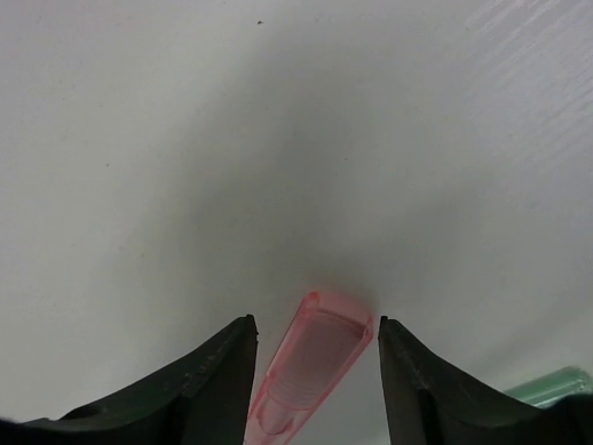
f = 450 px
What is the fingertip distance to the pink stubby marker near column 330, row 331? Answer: Right now, the pink stubby marker near column 330, row 331 is 0.5 cm from the gripper tips.
